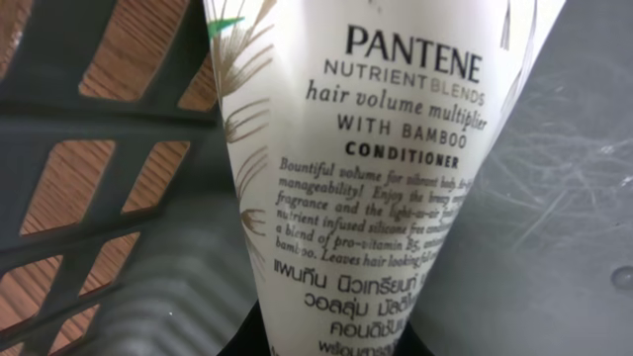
How far into the scene is point (206, 142), counting from the camera?
3.8 inches
For my depth test, please say which of point (176, 202) and point (51, 268) is the farther object.
Point (176, 202)
Camera distance of point (29, 68)?
1.9 inches
What's the length of the vector from point (51, 268) to point (132, 214)?
0.9 inches
How far does point (613, 250) lie from the point of view of this shot?
3.3 inches
i need the depth for point (132, 214)
3.8 inches
Give me the direct distance from point (29, 68) to point (206, 142).
2.0 inches
What is the direct line distance between point (596, 137) and point (176, 202)?
4.8 inches
